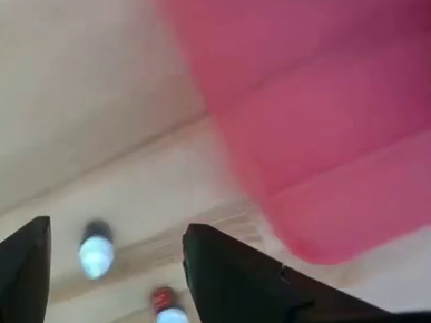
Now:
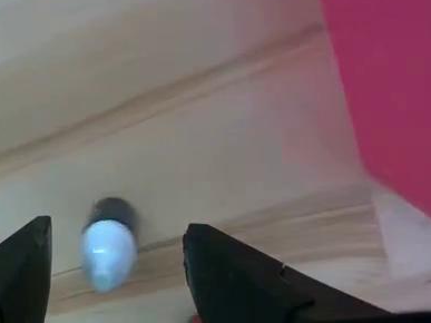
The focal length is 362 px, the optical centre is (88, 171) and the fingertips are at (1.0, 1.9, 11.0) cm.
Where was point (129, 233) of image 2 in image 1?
[109, 243]
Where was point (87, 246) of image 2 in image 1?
[83, 254]
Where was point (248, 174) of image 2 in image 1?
[175, 198]
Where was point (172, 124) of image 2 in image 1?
[128, 173]
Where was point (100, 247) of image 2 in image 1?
[91, 253]
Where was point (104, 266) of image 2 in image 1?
[94, 265]
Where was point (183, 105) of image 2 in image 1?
[134, 161]
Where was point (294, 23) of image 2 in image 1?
[190, 110]
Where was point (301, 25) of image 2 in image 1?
[195, 111]
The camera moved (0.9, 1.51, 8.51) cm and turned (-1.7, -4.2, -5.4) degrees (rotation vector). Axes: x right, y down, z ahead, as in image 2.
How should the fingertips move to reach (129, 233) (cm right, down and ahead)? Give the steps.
Match in image 1: (109, 243)
Lens distortion: small
Without the rotation = (109, 243) rotated by (1.7, 4.2, 5.4) degrees = (129, 235)
Disparity in y = 235 − 233 = 2 px, too small to triangulate
Estimated depth ≈ 12.1 cm
Right of the camera = (x − centre x) × depth / focal length = (129 − 88) × 12.1 / 362 = 1.4 cm
Down from the camera = (y − centre y) × depth / focal length = (233 − 171) × 12.1 / 362 = 2.1 cm
From the fingertips = (right, down, depth) − fingertips = (1.4, 2.1, 12.1) − (1.0, 1.9, 11.0) = (0.4, 0.2, 1.1) cm
Between the fingers? maybe
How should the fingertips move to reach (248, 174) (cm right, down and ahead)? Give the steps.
Match in image 1: (175, 198)
Lens distortion: small
Without the rotation = (175, 198) rotated by (1.7, 4.2, 5.4) degrees = (201, 197)
Disparity in x = 201 − 248 = -47 px
Pixels from centre = 201 − 88 = 113 px
Depth = (focal length × move right − pixels from centre × move ahead) / disparity = (362 × 0.9 − 113 × 8.51) / (-47) = (325.8 − 961.63) / (-47) = -635.83 / (-47) = 13.5 cm
Right of the camera = (x − centre x) × depth / focal length = (248 − 88) × 13.5 / 362 = 6.0 cm
Down from the camera = (y − centre y) × depth / focal length = (174 − 171) × 13.5 / 362 = 0.1 cm
From the fingertips = (right, down, depth) − fingertips = (6.0, 0.1, 13.5) − (1.0, 1.9, 11.0) = (5.0, -1.8, 2.5) cm
Between the fingers? no
